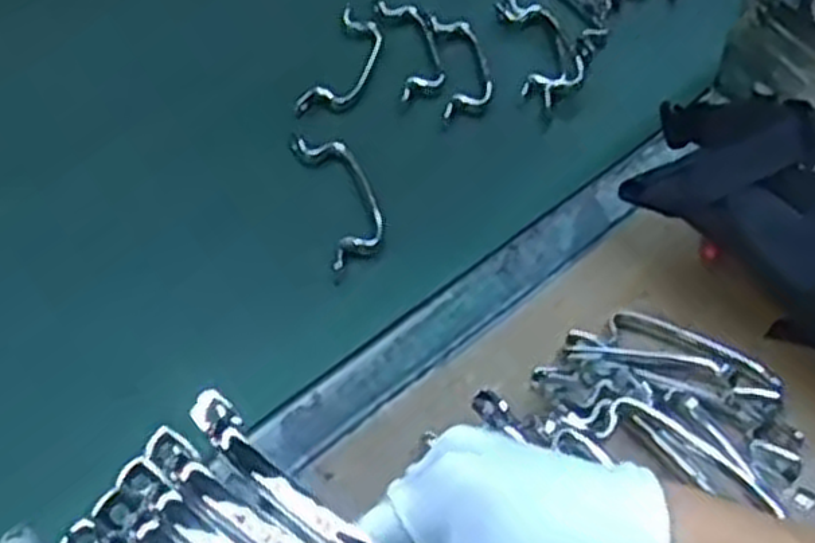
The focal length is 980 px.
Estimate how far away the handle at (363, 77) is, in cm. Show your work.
Opposite edges: (352, 8), (295, 114)
True span: about 9.4 cm
Span in pixels = sqrt((352 - 295)^2 + (114 - 8)^2) = 120 px
Distance from the camera = focal length * true span / span in pixels = 980 * 9.4 / 120 = 76.8 cm
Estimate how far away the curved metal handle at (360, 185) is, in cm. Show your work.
Opposite edges: (295, 136), (342, 272)
True span: about 9.6 cm
Span in pixels = sqrt((342 - 295)^2 + (272 - 136)^2) = 144 px
Distance from the camera = focal length * true span / span in pixels = 980 * 9.6 / 144 = 65.3 cm
